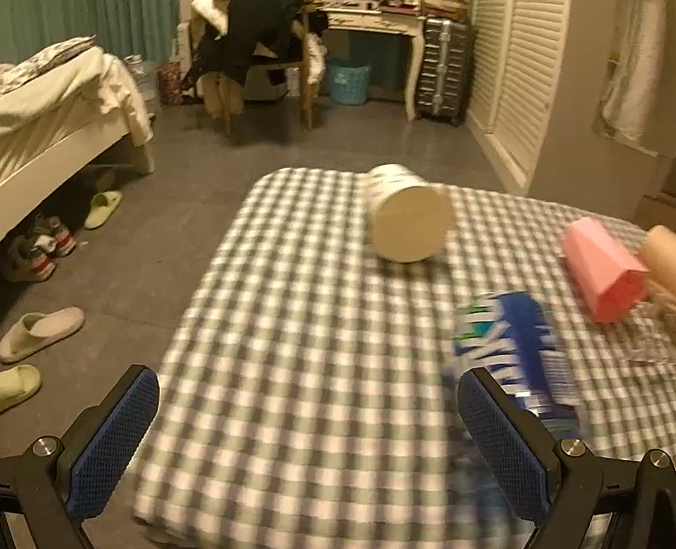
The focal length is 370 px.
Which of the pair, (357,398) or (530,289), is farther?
(530,289)

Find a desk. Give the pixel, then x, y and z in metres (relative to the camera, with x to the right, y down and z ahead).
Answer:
(374, 19), at (0.259, -1.546, 1.834)

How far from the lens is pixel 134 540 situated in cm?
47.1

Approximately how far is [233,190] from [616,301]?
54.50 inches

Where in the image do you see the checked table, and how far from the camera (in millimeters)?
(308, 335), 248 millimeters

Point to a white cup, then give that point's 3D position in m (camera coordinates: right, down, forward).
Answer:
(406,221), at (0.056, -0.042, 0.291)

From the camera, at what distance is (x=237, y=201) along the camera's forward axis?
134.3 cm

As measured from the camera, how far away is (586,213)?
1.386 ft

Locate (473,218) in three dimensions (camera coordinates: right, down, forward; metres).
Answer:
(0.150, -0.061, 0.380)

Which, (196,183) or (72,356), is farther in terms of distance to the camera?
(196,183)

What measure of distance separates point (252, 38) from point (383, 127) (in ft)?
3.299

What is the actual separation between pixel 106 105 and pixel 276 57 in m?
0.801

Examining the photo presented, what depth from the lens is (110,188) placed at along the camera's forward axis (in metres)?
1.386

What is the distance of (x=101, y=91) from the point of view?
1009 millimetres

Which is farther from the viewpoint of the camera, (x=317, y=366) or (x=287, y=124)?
(x=287, y=124)

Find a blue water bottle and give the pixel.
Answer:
(517,352)

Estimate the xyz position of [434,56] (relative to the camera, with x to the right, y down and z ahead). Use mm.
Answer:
(634, -1354, 1940)

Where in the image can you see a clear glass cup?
(665,335)

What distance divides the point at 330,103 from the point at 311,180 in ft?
7.427

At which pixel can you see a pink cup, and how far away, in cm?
(603, 269), 25.8 cm

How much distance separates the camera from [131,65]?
1.960 m

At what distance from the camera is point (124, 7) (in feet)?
7.175

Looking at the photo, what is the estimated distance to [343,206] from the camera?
0.375 meters
